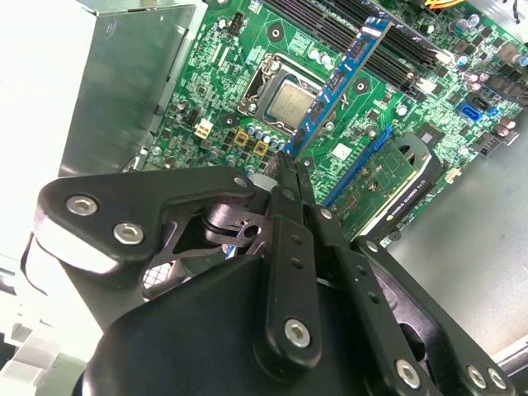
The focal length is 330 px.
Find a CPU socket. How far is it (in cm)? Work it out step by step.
Pixel: (283, 88)
Edge pixels: (265, 122), (297, 64)
Size in the image = √((297 − 265)² + (122 − 64)²) = 66 px
Physical size ≈ 5.0 cm
Distance from the camera = focal length × physical size / size in the image = 330 × 5.0 / 66 = 25.0 cm
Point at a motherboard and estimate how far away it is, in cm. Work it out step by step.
Pixel: (439, 90)
Edge pixels: (191, 48), (493, 150)
Size in the image = √((493 − 191)² + (150 − 48)²) = 319 px
Physical size ≈ 24.9 cm
Distance from the camera = focal length × physical size / size in the image = 330 × 24.9 / 319 = 25.8 cm
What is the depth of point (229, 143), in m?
0.278
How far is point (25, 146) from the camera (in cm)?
13.0
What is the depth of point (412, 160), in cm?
21.9
